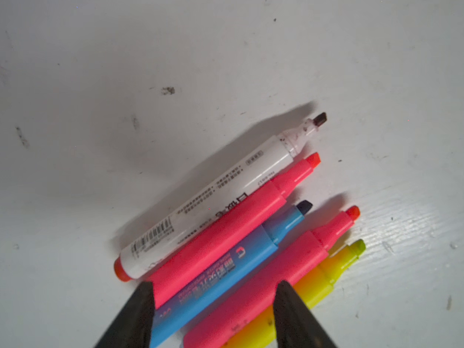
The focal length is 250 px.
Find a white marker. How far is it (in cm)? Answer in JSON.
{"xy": [271, 157], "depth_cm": 12.1}
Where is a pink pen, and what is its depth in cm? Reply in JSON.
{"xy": [306, 253], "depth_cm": 12.8}
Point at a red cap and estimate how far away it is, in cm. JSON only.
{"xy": [120, 273], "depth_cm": 13.2}
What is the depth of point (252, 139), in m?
0.134
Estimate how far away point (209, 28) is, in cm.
12.6
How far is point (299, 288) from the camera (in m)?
0.132
